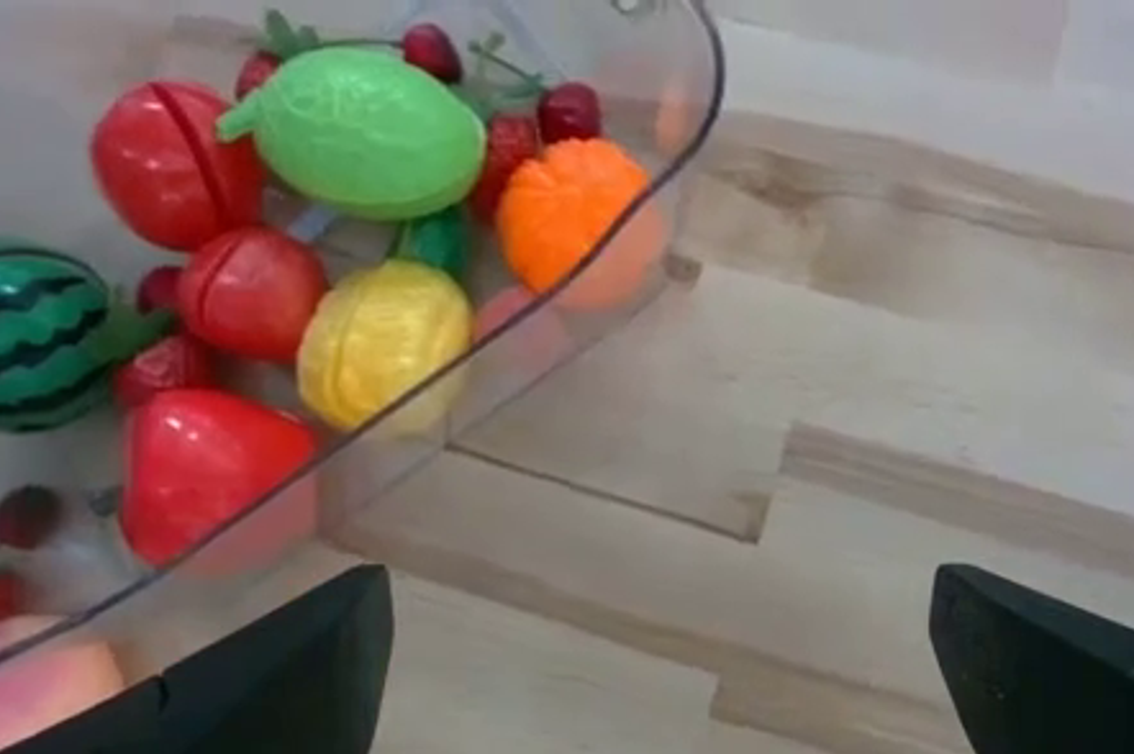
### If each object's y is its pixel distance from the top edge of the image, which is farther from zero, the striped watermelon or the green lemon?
The striped watermelon

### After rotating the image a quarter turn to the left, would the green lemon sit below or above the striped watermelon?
Above

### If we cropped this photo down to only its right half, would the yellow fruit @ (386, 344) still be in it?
No

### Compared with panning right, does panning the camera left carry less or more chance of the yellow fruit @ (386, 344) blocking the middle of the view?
More

